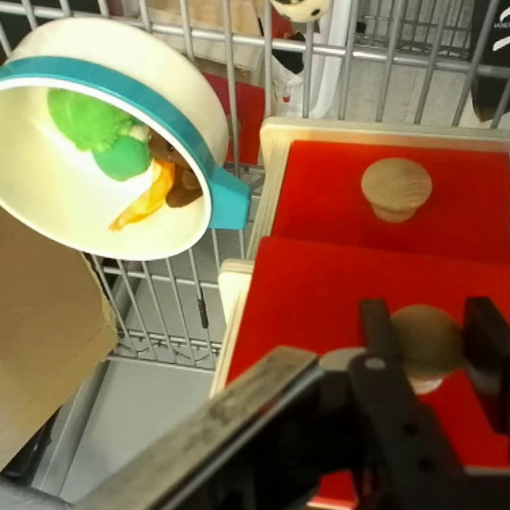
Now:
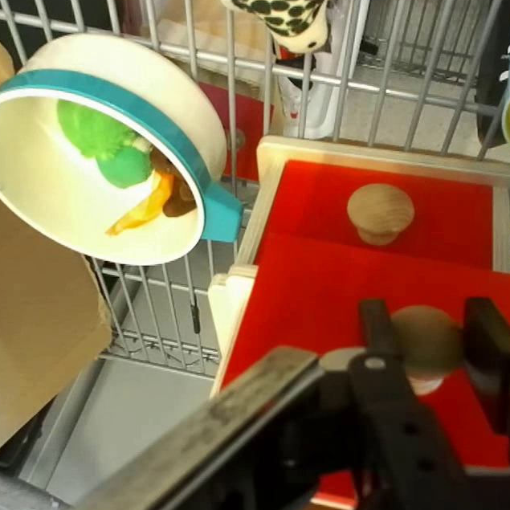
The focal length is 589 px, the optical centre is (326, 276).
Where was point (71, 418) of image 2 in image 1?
[79, 423]
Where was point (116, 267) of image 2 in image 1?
[118, 265]
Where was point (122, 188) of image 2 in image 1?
[121, 181]
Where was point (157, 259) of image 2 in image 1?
[161, 252]
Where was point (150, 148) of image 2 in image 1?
[149, 136]
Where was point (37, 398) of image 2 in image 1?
[45, 406]
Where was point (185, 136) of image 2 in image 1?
[187, 119]
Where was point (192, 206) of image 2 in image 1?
[197, 194]
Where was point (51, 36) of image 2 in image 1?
[35, 24]
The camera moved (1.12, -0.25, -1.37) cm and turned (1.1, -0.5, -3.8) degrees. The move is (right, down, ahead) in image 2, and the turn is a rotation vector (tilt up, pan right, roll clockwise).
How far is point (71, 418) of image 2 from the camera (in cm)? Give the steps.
Match in image 1: (79, 423)
Lens distortion: small
Corrected for the turn = (79, 423) rotated by (-1.1, 0.5, 3.8) degrees = (74, 418)
Parallax in x = 74 - 71 = 3 px, too small to triangulate
Depth by eye ≈ 109.1 cm
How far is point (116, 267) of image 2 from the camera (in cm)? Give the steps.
Match in image 1: (118, 265)
Lens distortion: small
Corrected for the turn = (118, 265) rotated by (-1.1, 0.5, 3.8) degrees = (125, 263)
Parallax in x = 125 - 116 = 9 px, too small to triangulate
Depth by eye ≈ 48.4 cm
